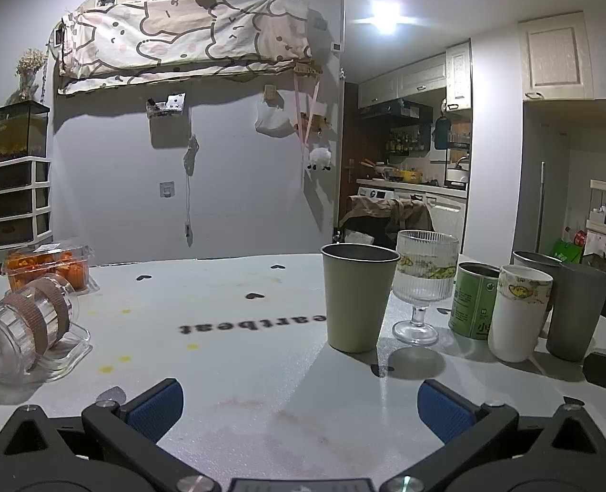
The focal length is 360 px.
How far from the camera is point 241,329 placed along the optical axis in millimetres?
418

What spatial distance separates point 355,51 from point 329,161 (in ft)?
5.893

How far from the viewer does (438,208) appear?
242.4 cm

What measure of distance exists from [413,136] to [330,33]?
2286 millimetres

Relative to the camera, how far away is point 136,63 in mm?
1087

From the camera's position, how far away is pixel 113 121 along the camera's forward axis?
44.95 inches

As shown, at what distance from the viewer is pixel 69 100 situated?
1062mm

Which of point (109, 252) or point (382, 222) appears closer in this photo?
point (109, 252)

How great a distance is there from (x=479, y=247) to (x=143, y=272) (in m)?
1.979

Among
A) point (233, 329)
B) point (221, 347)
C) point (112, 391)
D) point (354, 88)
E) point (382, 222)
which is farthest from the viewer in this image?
point (354, 88)

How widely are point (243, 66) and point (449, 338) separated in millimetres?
1209

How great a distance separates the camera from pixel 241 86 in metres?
1.264

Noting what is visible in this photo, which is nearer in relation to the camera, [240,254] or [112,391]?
[112,391]

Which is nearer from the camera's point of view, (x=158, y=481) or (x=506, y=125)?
(x=158, y=481)

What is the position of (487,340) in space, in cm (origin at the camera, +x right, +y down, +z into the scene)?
(22.2, 10.6, 37.4)

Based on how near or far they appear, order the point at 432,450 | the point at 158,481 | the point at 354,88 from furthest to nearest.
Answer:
the point at 354,88 > the point at 432,450 > the point at 158,481

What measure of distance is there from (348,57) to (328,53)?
1.693 metres

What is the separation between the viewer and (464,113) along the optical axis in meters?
2.226

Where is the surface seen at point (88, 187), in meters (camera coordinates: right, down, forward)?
(-0.803, -0.250, 1.163)

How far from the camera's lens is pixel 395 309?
1.667 feet

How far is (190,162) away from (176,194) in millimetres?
134

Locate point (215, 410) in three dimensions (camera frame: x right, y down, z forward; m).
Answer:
(-0.071, 0.131, 0.260)

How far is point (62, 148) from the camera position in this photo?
3.594 feet
